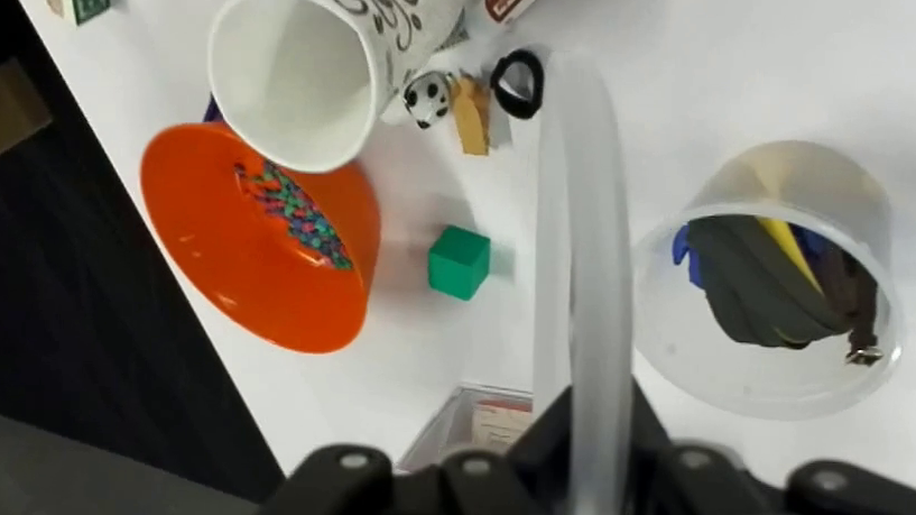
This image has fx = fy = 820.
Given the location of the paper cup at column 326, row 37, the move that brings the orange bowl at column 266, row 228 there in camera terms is 7.1 centimeters to the right, 7.6 centimeters up and 18.7 centimeters back.
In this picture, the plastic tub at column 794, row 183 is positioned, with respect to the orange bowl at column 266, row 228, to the right.
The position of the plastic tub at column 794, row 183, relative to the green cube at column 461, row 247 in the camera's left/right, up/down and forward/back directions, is 13.6 centimeters to the right, 1.4 centimeters up and 15.4 centimeters back.
